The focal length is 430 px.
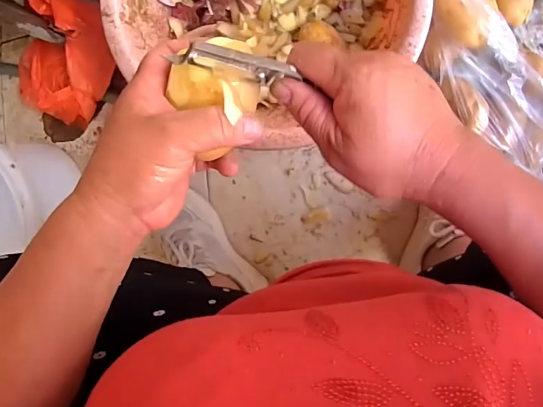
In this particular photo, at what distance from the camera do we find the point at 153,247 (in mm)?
710

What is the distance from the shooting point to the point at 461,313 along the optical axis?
19.8cm

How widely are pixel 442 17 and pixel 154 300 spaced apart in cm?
51.7

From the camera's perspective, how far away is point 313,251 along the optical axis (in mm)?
693

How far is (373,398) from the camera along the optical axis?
17.3cm

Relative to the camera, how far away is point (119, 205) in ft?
0.755

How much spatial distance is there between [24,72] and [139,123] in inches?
22.48

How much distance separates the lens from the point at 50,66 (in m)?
0.640

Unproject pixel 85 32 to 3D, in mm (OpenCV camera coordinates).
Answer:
(-291, -272, 599)

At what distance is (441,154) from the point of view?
0.227m

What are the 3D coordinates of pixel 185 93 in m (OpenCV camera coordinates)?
(-0.050, -0.065, 0.245)

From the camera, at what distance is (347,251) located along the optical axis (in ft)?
2.241

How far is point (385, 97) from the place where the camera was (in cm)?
22.2

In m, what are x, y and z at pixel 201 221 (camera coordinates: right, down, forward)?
(-0.104, 0.028, 0.641)
